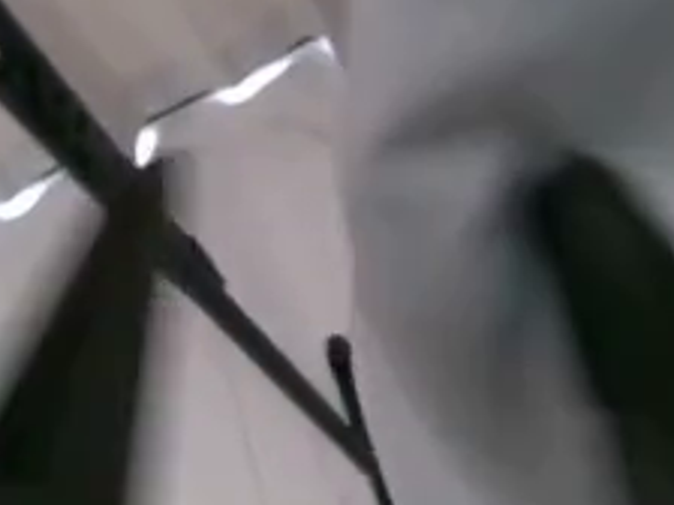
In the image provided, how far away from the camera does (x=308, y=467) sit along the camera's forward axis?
44.08 inches

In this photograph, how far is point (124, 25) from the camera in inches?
52.55

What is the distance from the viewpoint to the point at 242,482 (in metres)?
1.136

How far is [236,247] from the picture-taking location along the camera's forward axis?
1327mm

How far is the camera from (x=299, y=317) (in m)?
1.233

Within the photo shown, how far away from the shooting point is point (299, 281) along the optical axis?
49.76 inches

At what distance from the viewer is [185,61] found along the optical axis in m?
1.418

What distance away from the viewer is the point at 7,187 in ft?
4.832

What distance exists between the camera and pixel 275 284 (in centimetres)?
127.4
